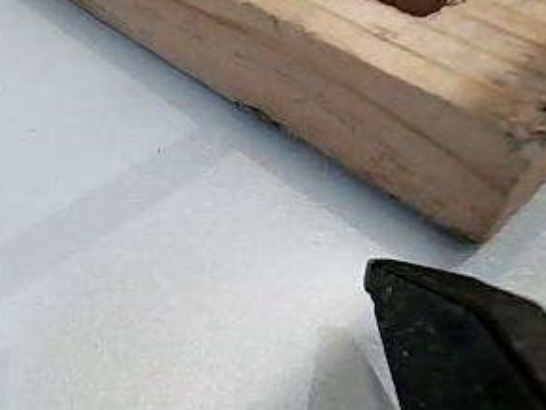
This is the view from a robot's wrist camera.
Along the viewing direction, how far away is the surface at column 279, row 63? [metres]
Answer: 0.131 m
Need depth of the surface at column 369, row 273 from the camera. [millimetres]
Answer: 94 mm
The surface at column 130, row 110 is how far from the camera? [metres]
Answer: 0.147 m
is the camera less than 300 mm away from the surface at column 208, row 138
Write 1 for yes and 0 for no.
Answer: 1
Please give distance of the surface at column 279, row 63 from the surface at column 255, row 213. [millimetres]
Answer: 34 mm
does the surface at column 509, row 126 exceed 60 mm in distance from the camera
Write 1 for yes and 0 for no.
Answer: 1
